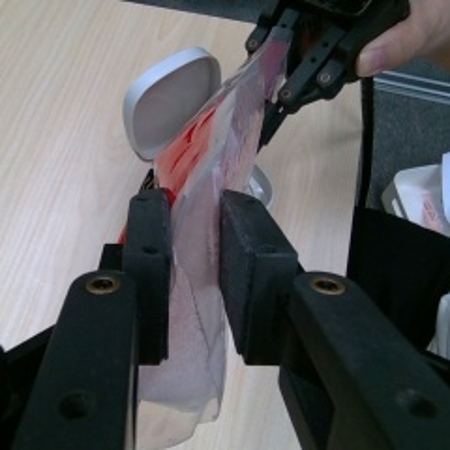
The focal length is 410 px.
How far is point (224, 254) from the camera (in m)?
0.104
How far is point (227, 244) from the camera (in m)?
0.100
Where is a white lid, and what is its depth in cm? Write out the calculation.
Pixel: (171, 90)
Edges: (127, 137), (206, 52)
Size in pixels = sqrt((206 - 127)**2 + (137 - 52)**2) = 116 px
Actual size ~ 7.3 cm
Distance from the camera = focal length * actual size / size in pixels = 410 * 7.3 / 116 = 25.8 cm
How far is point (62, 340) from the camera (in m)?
0.063
